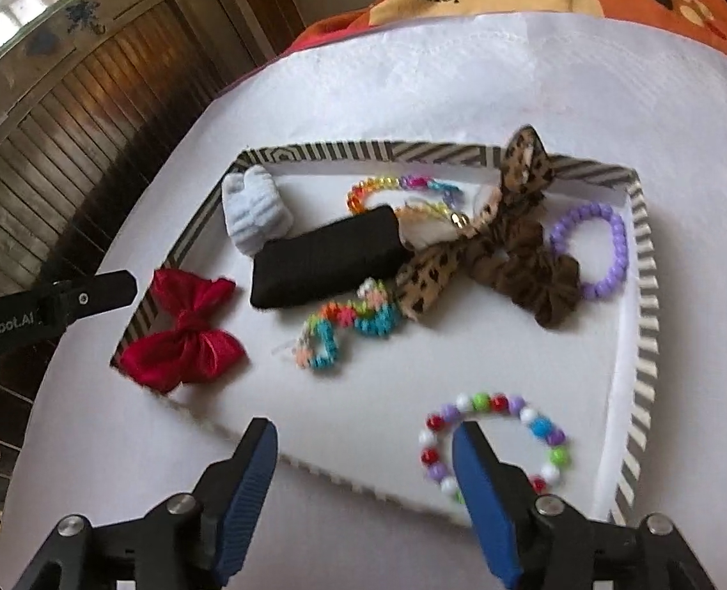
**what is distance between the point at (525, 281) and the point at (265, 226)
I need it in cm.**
approx. 18.4 cm

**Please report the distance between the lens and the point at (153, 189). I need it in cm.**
approx. 42.8 cm

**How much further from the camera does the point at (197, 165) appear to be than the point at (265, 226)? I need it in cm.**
approx. 14.0 cm

